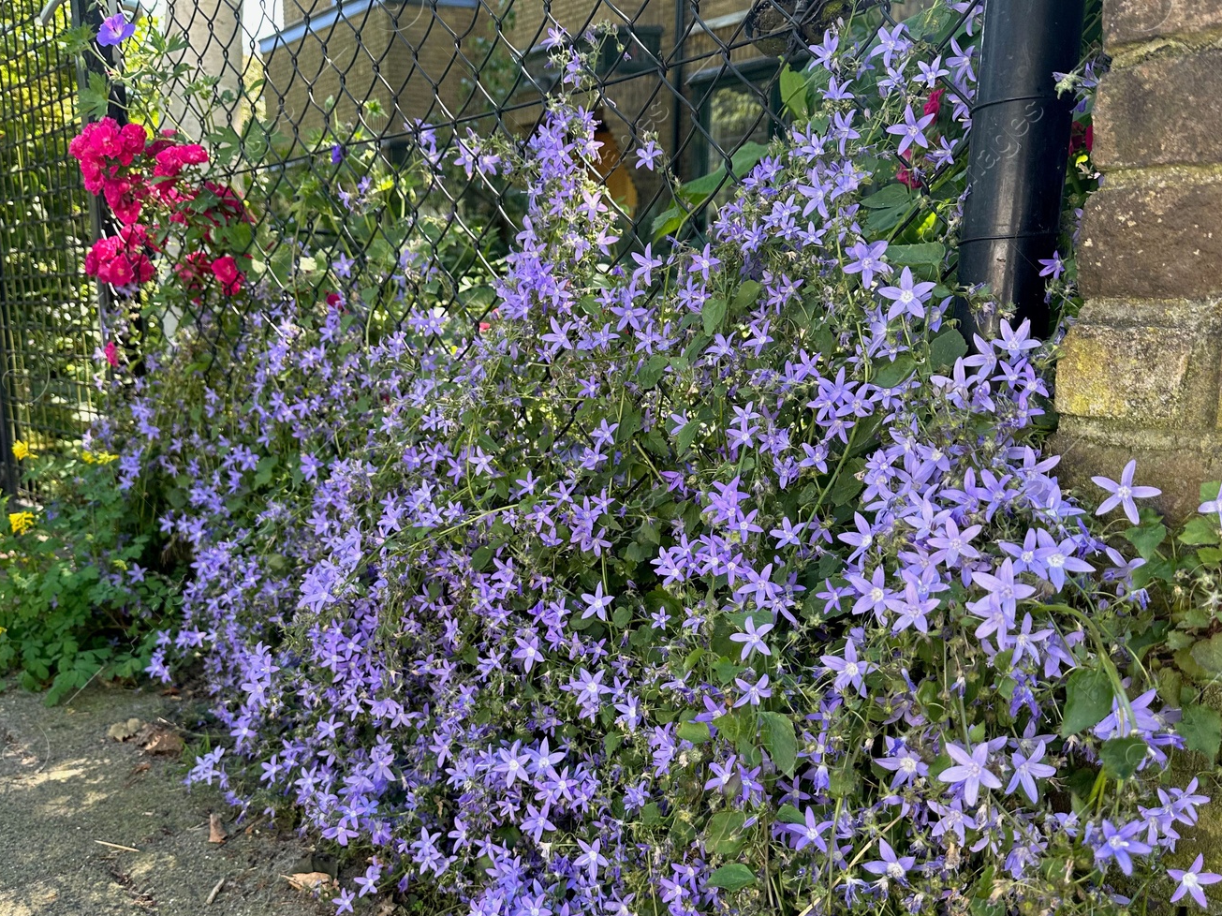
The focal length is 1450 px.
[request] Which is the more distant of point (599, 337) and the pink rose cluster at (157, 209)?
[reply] the pink rose cluster at (157, 209)
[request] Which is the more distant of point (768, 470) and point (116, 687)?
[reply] point (116, 687)
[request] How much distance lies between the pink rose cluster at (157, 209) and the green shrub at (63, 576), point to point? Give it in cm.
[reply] 50 cm
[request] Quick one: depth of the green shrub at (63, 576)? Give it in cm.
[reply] 179 cm
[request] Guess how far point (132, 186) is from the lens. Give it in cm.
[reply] 189 cm
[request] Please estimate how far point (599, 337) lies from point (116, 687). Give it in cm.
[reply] 90 cm
